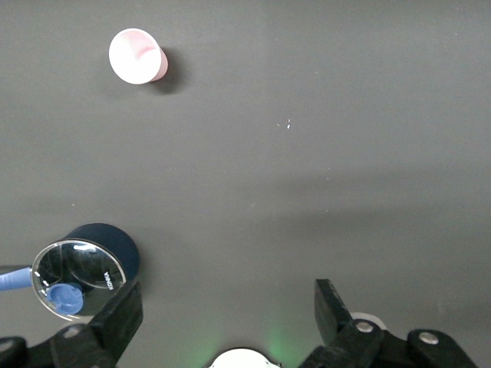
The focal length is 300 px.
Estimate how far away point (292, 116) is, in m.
0.54
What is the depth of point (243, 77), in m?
0.52
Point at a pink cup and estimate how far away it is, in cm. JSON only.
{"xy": [139, 61], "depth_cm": 49.3}
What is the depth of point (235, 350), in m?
0.68
